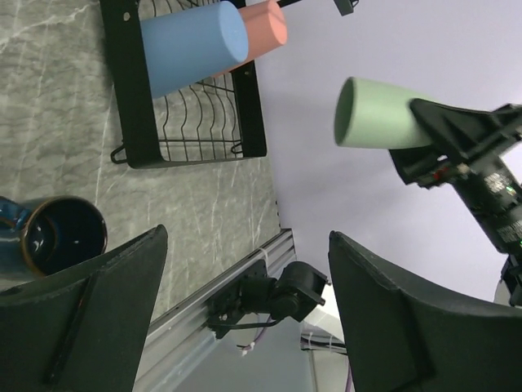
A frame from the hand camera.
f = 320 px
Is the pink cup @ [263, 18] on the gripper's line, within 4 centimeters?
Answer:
No.
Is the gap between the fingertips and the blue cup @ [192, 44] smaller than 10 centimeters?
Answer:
No.
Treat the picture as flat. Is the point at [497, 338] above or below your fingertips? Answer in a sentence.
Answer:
In the picture, the point at [497, 338] is below the fingertips.
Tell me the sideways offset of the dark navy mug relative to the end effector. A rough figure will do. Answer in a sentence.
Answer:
For the fingers to line up with the dark navy mug, the hand should shift 17 centimeters to the left.
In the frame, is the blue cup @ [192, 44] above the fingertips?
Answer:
Yes.
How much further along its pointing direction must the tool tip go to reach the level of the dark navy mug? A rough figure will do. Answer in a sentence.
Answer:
The approach depth from the fingertips to the dark navy mug is about 6 centimeters.
